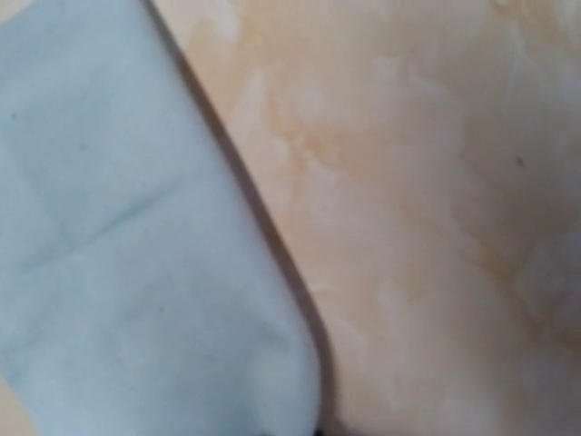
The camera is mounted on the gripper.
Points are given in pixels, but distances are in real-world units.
Query: Please give distance of pixel column 123, row 203 from pixel column 363, row 301.
Result: 5.4 centimetres
Query: Estimate how far from the lens pixel column 408, row 242 is.
Result: 9.3 centimetres
Query: Estimate the distance between the camera and pixel column 123, row 203.
Result: 9.6 centimetres
Query: Estimate the camera's range to pixel column 363, row 301.
Result: 9.3 centimetres
Query: In this photo, does pixel column 192, row 150 lie less than 20 centimetres from the point the shot was taken from? Answer yes or no.
Result: Yes
Query: Where along the depth axis is pixel column 549, row 82, counting from the camera?
Result: 9.1 centimetres
